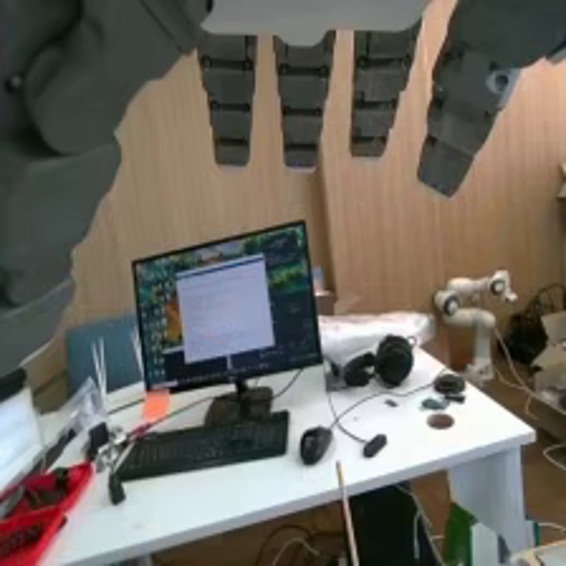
direction to move the black keyboard seen at (155, 456) to reach the mouse, left or right: right
Sliding the monitor over to the black keyboard seen at (155, 456) would move it in the image in this vertical direction: down.
The way the mouse must go, vertically in the frame, to land at the monitor is up.
